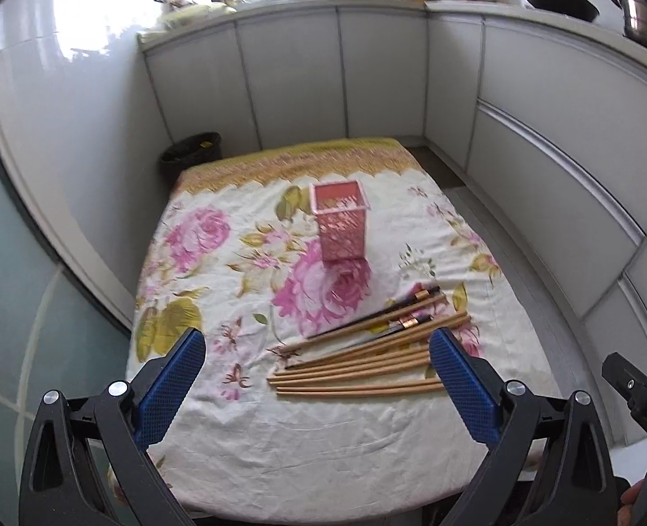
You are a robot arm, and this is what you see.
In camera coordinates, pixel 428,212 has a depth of 49.4 cm.
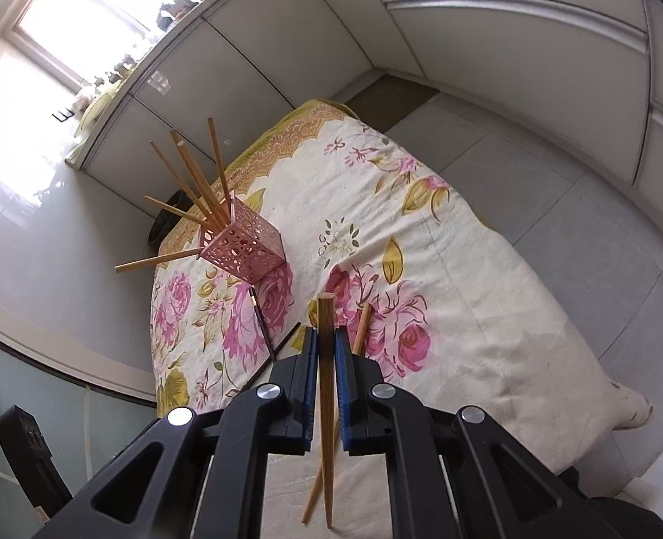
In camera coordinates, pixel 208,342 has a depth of 41.7 cm.
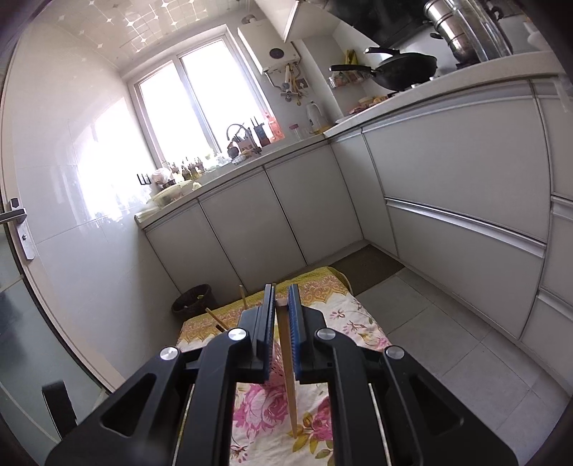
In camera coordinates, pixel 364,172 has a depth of 95.8 cm.
